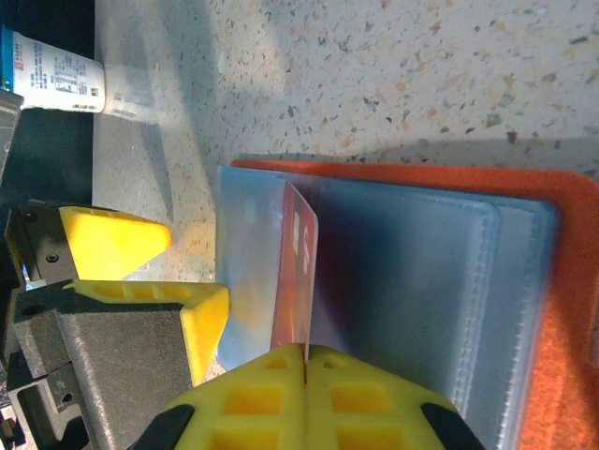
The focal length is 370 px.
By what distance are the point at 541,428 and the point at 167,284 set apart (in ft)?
0.413

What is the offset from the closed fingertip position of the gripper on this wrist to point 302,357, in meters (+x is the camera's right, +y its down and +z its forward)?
(-0.001, -0.006, -0.011)

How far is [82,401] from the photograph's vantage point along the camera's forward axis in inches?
4.62

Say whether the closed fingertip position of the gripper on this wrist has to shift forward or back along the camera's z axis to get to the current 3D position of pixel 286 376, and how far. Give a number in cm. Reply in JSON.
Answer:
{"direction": "back", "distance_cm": 2.0}

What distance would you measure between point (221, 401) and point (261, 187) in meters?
0.091

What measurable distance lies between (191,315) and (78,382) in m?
0.040

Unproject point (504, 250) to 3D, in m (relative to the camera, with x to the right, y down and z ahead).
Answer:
(0.039, 0.004, 0.069)

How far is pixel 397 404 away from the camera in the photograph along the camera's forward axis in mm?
63

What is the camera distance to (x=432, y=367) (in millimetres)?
81

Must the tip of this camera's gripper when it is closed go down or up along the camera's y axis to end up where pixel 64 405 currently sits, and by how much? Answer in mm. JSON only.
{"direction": "down", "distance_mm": 21}

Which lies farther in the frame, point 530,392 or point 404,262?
point 404,262

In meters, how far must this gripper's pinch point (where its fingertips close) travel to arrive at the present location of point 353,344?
0.017

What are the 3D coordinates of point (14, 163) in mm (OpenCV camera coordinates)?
(-437, -99, 553)

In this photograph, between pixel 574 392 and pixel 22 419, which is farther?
pixel 22 419

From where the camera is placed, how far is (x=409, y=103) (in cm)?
9.5

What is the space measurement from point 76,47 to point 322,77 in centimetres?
62.6

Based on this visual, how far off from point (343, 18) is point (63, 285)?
0.128 metres

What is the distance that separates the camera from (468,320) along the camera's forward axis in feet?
0.245

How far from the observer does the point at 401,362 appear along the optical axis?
0.089 m

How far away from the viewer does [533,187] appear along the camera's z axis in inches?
2.70

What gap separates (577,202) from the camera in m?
0.062

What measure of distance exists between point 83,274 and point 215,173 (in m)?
0.104

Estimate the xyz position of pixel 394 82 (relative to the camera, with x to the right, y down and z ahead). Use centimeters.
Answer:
(2.5, -3.9, 9.9)

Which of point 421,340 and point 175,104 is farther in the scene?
point 175,104

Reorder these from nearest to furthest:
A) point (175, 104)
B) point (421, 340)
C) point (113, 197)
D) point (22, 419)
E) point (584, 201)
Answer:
point (584, 201)
point (421, 340)
point (22, 419)
point (175, 104)
point (113, 197)

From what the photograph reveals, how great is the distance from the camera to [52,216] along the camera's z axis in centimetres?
20.1

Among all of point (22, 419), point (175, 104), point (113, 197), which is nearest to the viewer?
point (22, 419)
